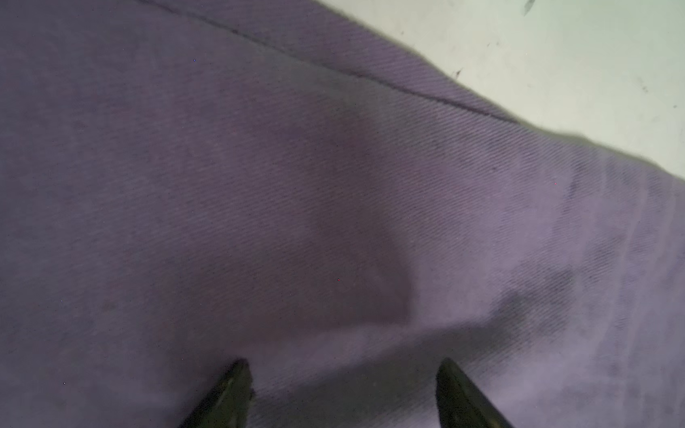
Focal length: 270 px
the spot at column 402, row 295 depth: 10.6 cm
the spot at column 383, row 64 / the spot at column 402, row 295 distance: 7.9 cm
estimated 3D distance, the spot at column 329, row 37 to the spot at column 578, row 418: 19.4 cm
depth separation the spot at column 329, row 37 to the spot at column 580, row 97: 3.7 cm
